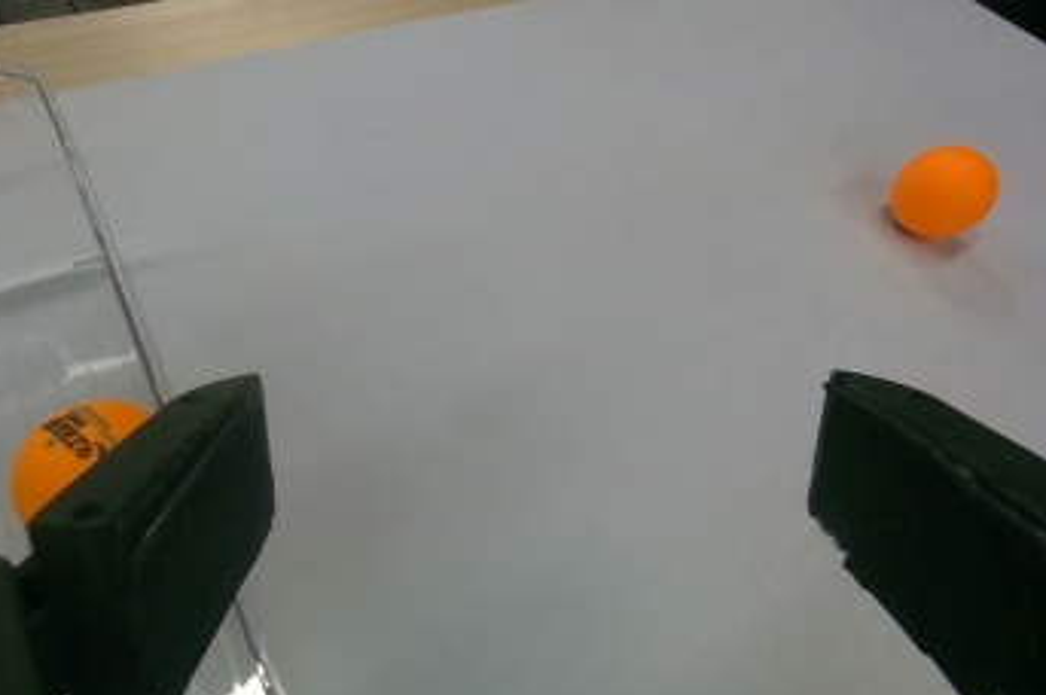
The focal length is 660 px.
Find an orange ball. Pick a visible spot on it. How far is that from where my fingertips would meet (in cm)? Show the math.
Where the fingertips would meet: pixel (532, 409), depth: about 11.4 cm
Orange ball: pixel (943, 187), depth: about 28.1 cm
Forward = object depth - fingertip depth = 28.1 - 11.4 = 16.7 cm
Right of the fingertips: about 19.1 cm
Down from the fingertips: about -8.4 cm
Total distance = sqrt(forward^2 + right^2 + down^2) = sqrt(16.7^2 + 19.1^2 + (-8.4)^2) = 26.7 cm
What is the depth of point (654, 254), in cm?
28.1
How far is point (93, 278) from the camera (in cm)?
23.9
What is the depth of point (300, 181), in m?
0.28
